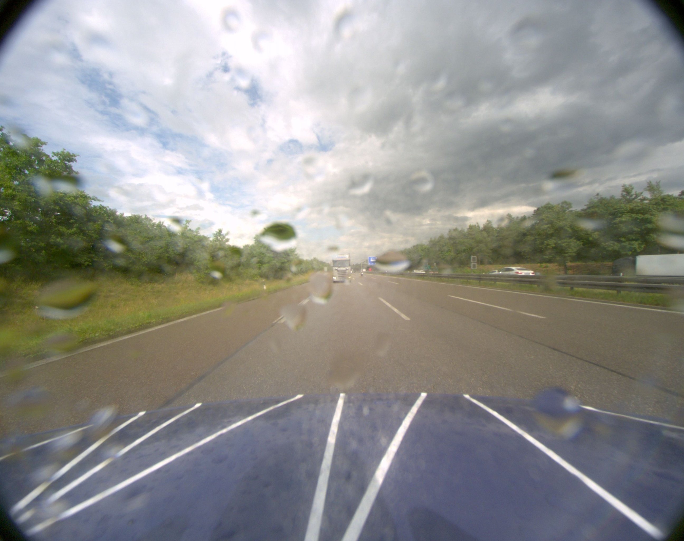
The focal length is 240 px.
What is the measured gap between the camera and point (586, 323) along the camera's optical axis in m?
6.54

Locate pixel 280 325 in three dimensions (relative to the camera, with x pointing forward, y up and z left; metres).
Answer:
(7.54, -1.63, 1.97)

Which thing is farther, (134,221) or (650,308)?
(134,221)

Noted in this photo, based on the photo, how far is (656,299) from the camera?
8605 millimetres

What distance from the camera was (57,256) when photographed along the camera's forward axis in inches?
470

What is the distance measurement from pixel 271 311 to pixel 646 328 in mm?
11364

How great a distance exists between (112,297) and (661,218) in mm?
67035

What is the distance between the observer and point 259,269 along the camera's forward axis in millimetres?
36967

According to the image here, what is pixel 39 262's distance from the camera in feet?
34.3

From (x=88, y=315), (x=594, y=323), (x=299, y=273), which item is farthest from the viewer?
(x=299, y=273)

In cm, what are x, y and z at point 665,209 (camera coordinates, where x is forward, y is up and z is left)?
(3766, 998, -5051)

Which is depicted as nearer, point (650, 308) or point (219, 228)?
point (650, 308)

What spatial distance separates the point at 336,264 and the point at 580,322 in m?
27.1

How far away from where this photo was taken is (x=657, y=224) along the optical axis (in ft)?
121

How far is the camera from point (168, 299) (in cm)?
1575

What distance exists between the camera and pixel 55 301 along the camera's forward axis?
415 inches

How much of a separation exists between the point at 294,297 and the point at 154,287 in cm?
977

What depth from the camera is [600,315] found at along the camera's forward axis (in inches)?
294

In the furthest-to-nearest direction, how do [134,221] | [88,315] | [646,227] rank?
[646,227], [134,221], [88,315]

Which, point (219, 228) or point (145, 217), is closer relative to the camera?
point (145, 217)

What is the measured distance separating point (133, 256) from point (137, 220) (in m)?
4.71

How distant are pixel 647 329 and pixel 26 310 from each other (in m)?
20.1

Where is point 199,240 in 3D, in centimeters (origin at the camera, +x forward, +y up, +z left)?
(2594, 353, 1552)
